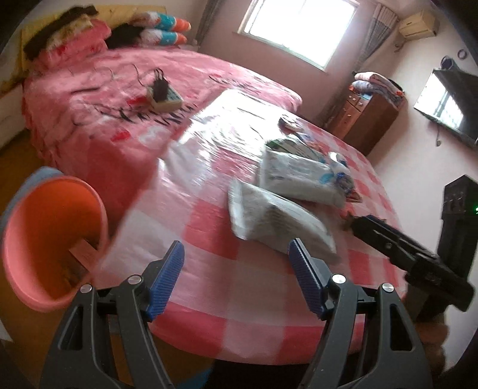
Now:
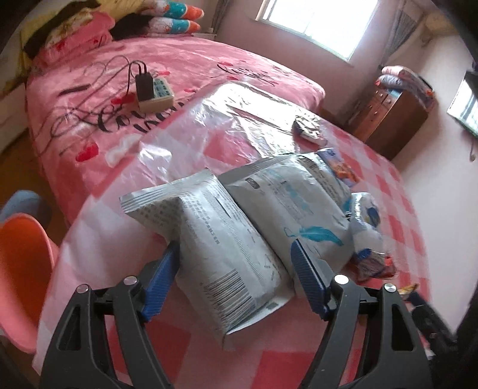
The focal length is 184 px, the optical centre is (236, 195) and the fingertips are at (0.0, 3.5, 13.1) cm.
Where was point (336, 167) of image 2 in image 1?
[309, 143]
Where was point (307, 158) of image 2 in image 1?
[289, 140]
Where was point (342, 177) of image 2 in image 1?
[314, 148]
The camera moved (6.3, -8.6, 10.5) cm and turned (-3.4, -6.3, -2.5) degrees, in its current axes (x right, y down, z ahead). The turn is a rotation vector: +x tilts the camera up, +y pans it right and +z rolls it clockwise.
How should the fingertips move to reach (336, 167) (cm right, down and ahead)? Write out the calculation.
Match in image 1: (309, 143)
Lens distortion: too large to triangulate
Depth by eye ≈ 23.1 cm
Right of the camera ≈ 14.2 cm
Down from the camera ≈ -4.0 cm
Offset = (right, down, depth) − fingertips = (14.2, -4.0, 23.1) − (0.0, 3.5, 13.1) = (14.2, -7.5, 10.0) cm
Between the fingers? no
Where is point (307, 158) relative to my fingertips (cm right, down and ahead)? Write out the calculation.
Match in image 1: (289, 140)
Lens distortion: too large to triangulate
Depth by eye ≈ 21.1 cm
Right of the camera ≈ 8.8 cm
Down from the camera ≈ -4.6 cm
Offset = (right, down, depth) − fingertips = (8.8, -4.6, 21.1) − (0.0, 3.5, 13.1) = (8.8, -8.1, 8.0) cm
Between the fingers? no
